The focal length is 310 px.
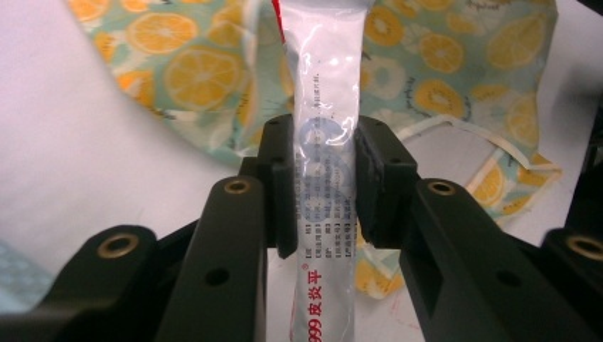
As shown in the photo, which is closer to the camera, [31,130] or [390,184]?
[390,184]

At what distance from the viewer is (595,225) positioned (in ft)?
0.918

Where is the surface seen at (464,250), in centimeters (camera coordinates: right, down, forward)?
(3.1, 1.5, 5.8)

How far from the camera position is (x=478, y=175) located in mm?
268

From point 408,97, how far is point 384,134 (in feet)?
0.715

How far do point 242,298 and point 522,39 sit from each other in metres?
0.346

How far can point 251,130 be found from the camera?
0.198 meters

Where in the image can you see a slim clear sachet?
(323, 107)

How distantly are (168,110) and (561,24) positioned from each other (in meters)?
0.437

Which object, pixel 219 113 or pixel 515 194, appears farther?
pixel 515 194

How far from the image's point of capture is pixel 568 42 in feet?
1.146

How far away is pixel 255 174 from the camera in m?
0.085

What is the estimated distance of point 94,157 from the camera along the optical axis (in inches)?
8.47

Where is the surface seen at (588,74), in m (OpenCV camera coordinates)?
(0.315, -0.106, 0.338)

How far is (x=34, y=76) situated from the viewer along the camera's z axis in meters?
0.225

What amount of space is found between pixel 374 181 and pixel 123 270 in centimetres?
5.8

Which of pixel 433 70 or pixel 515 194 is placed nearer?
pixel 515 194

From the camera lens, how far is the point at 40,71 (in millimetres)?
227
